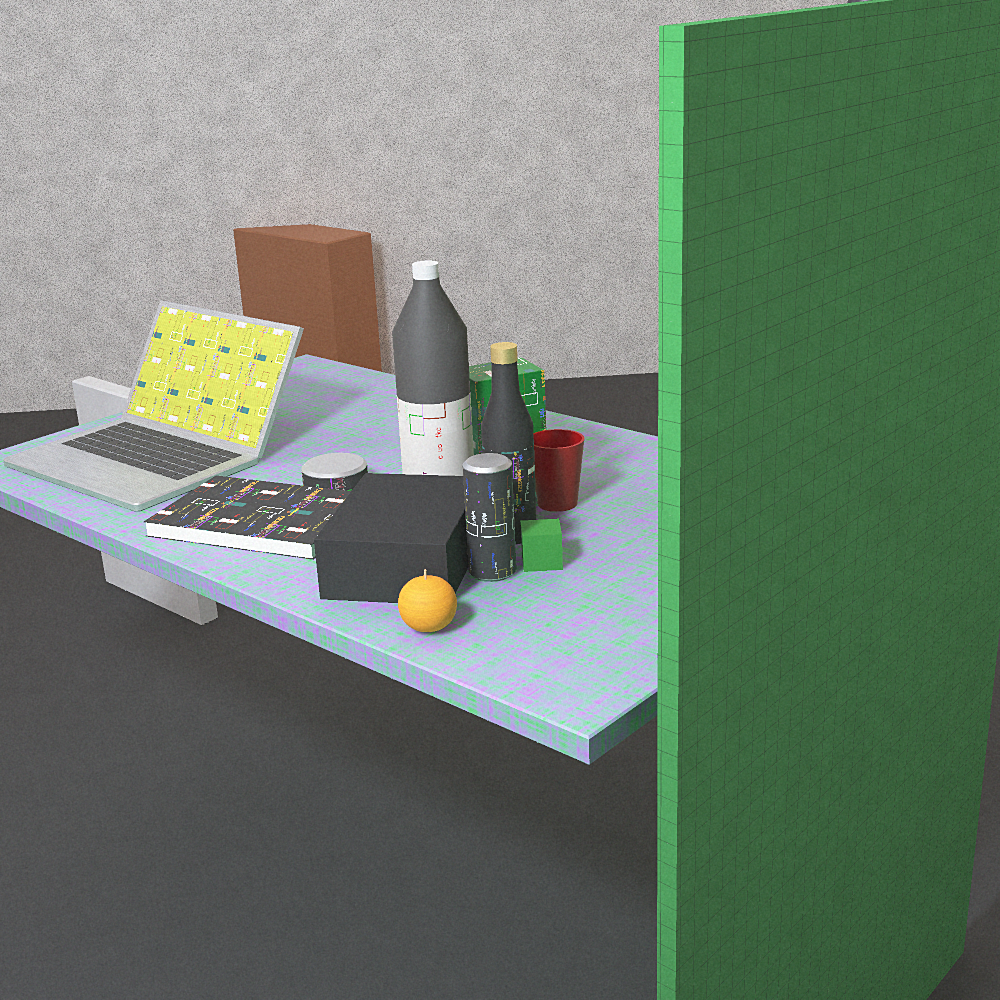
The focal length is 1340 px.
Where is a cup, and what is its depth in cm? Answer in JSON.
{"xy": [558, 468], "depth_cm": 161.2}
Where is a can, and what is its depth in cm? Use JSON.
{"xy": [334, 471], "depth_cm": 170.5}
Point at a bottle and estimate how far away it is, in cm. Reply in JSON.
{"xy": [432, 379], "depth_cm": 154.5}
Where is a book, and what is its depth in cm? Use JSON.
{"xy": [249, 516], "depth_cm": 161.8}
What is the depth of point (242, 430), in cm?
186.4
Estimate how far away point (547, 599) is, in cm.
142.2
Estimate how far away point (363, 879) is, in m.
2.016
